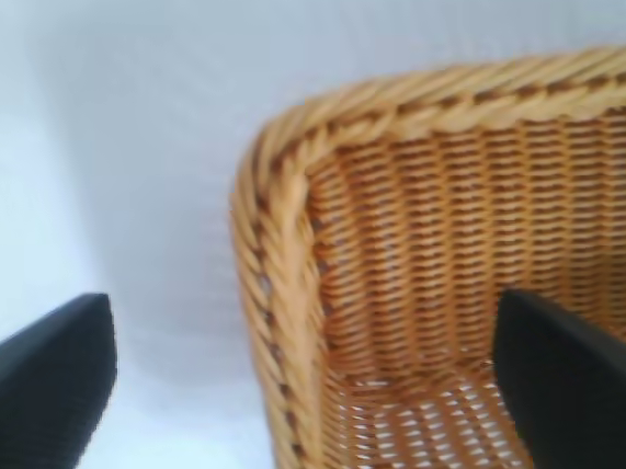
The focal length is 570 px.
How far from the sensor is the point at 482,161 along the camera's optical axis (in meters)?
0.25

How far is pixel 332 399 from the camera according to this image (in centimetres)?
26.9

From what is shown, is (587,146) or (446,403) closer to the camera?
(587,146)

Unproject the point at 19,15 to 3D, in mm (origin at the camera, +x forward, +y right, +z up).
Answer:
(208, -108, 81)

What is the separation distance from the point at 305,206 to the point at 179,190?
55mm

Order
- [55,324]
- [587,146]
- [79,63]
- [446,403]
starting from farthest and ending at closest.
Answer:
1. [446,403]
2. [587,146]
3. [79,63]
4. [55,324]

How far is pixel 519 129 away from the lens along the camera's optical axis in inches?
9.73

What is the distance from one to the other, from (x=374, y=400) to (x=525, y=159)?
13.4cm

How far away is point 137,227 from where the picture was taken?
9.67 inches

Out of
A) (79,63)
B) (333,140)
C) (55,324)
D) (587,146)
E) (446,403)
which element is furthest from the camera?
(446,403)

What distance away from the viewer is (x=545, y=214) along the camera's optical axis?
0.27 m

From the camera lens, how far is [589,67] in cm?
17.5

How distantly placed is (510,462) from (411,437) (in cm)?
4.4

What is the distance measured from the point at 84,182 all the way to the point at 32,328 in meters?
0.14

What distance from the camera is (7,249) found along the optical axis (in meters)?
0.24

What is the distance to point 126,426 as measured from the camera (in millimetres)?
279

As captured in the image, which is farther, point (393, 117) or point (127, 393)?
point (127, 393)

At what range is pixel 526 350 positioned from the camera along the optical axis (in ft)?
0.36

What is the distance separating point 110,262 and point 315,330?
95mm

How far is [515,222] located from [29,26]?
8.66 inches

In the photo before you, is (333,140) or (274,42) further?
(274,42)

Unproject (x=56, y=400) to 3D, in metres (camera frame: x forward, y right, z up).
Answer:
(0.100, -0.044, -0.029)

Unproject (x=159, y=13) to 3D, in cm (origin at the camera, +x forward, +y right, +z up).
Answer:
(21.7, -5.9, 8.6)
